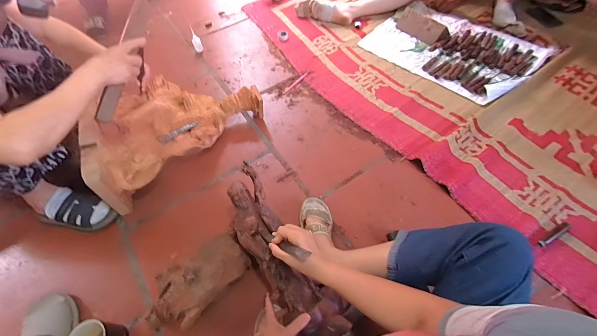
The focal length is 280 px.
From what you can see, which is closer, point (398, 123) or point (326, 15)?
point (398, 123)

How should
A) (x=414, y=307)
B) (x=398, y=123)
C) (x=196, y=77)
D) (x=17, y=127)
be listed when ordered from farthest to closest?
1. (x=196, y=77)
2. (x=398, y=123)
3. (x=17, y=127)
4. (x=414, y=307)

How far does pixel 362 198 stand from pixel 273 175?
28.8 centimetres

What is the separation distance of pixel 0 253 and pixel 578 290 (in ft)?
5.00

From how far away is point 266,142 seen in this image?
0.98m

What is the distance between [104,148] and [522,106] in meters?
1.32

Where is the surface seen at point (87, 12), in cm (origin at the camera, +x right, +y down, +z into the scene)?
(-104.9, -77.3, 138.2)

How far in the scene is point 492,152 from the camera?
0.89 m

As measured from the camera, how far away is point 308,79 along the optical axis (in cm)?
113.5

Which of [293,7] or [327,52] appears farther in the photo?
[293,7]

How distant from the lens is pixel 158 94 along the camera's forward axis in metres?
0.92

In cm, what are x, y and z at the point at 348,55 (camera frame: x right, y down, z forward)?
(21.8, -48.7, 120.6)

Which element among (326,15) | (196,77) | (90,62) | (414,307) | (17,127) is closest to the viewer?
(414,307)

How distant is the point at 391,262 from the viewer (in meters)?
0.58

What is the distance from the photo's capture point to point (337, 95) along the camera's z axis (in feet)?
3.51

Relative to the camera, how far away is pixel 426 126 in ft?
3.23

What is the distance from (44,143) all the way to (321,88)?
855 mm

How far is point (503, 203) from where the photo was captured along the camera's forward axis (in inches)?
31.28

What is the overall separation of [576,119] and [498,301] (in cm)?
82.5

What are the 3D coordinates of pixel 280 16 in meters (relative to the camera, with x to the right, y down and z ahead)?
(-0.089, -0.748, 1.378)

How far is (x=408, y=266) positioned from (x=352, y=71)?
0.85 metres

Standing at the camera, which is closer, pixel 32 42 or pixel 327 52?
pixel 32 42

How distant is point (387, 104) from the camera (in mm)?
1046
